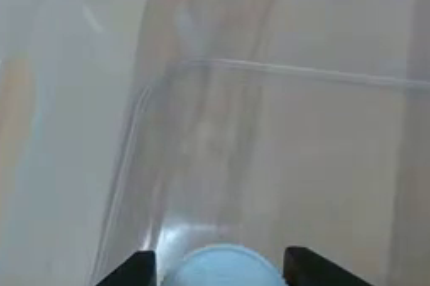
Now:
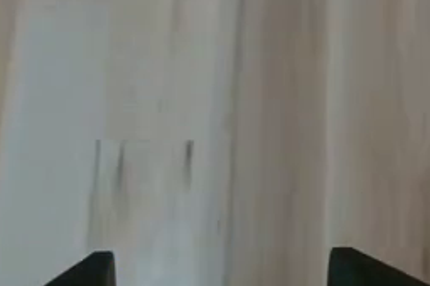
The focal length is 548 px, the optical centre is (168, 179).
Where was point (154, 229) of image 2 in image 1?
out of view
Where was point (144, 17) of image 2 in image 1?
out of view
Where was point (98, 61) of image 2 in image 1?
out of view
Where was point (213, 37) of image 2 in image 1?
out of view
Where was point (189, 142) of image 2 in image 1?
out of view
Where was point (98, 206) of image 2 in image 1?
out of view
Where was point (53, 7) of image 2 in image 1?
out of view
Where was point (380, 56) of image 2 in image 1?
out of view
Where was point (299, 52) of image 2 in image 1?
out of view
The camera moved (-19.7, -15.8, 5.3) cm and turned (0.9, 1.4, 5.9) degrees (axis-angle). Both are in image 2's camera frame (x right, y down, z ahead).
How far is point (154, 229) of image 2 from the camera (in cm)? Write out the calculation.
Same point in image 1: out of view, so can't triangulate
Depth ≈ 20.5 cm
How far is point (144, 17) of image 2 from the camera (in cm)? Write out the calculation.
Same point in image 1: out of view, so can't triangulate
Depth ≈ 22.6 cm
